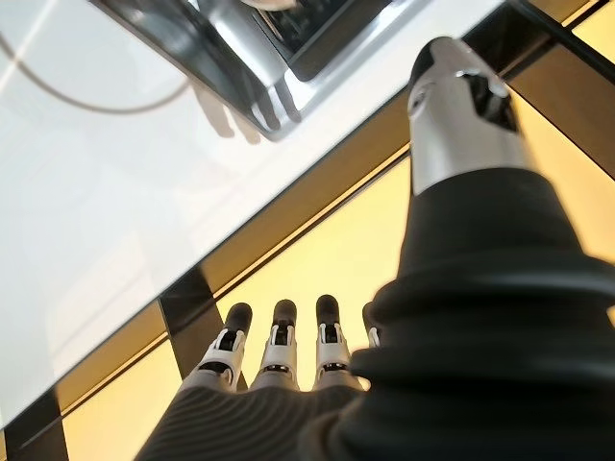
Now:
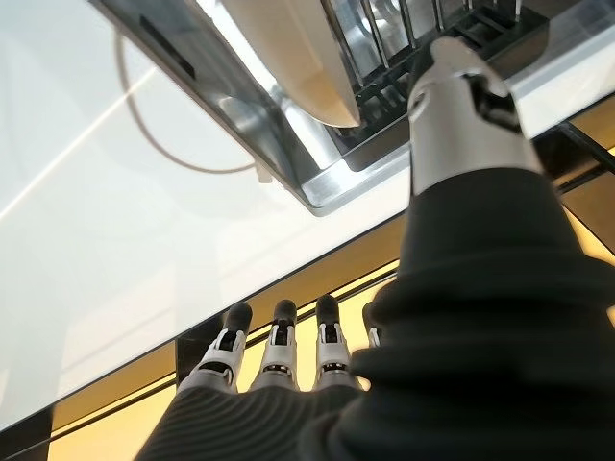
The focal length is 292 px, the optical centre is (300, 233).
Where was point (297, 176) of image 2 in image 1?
[244, 99]
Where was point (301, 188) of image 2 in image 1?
[251, 113]
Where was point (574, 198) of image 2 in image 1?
[525, 79]
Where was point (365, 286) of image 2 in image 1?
[338, 208]
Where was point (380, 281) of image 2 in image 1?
[349, 200]
